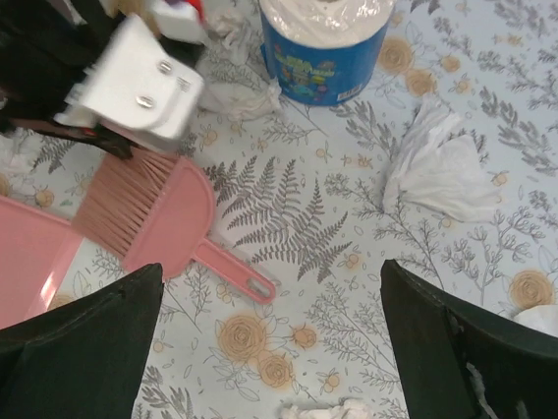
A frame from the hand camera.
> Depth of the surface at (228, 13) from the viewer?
~38.2 cm.
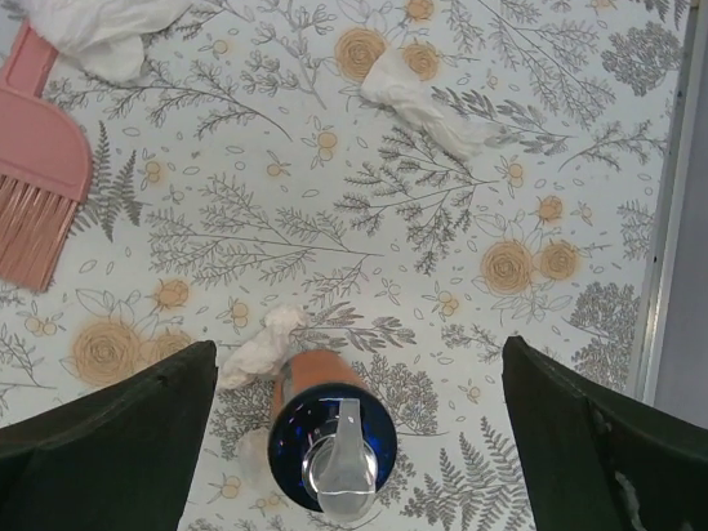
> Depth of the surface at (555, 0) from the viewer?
~38.3 cm.
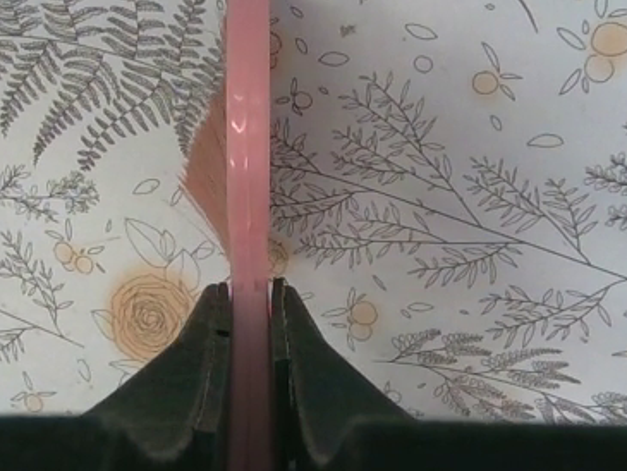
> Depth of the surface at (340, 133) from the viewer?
~25.2 cm.
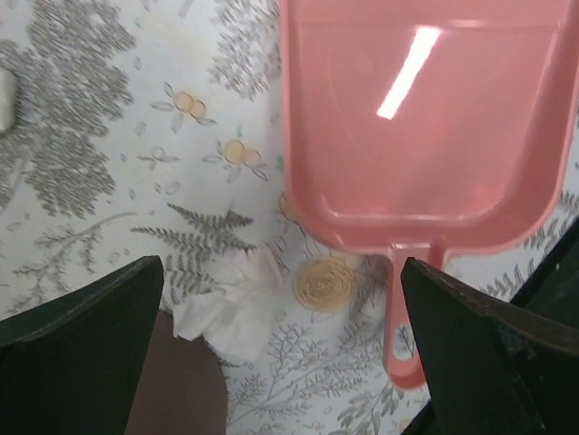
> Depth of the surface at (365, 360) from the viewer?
~28.1 cm.
